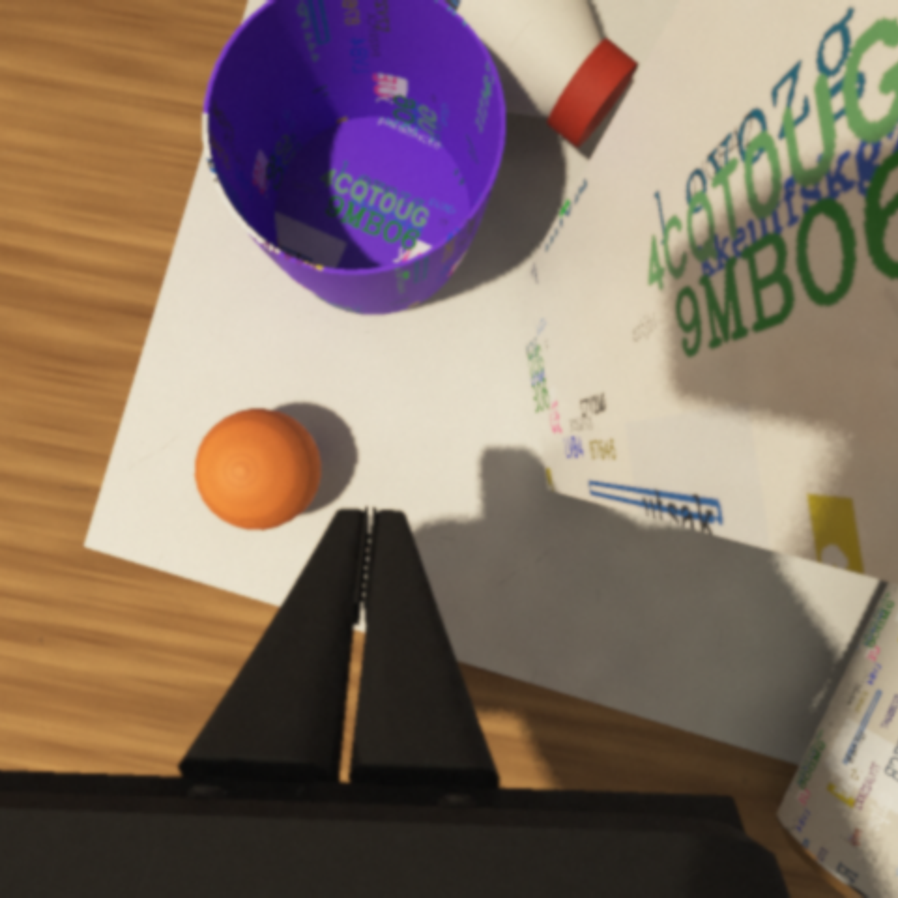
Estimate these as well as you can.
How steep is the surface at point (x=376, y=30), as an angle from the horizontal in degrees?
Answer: 88
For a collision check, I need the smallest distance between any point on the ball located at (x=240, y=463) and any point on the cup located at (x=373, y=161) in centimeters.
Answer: 4.2
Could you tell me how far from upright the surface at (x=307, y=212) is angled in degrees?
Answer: 90
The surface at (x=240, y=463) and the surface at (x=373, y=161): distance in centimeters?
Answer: 12.5
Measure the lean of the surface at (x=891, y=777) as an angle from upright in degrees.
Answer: 38
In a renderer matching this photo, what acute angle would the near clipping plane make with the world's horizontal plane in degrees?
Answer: 3
